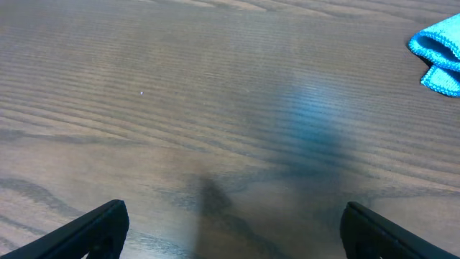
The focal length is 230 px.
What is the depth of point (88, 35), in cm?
27.0
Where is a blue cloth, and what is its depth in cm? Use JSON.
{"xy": [435, 43], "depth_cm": 21.1}
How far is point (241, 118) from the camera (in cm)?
20.8
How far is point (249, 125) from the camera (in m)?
0.204
